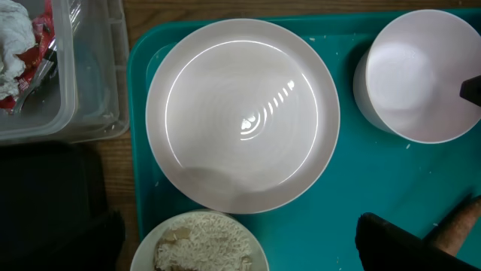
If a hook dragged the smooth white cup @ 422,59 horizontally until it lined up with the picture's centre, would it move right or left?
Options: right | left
left
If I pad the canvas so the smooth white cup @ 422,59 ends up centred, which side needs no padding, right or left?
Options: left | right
left
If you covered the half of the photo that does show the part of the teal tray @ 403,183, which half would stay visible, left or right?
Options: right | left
left
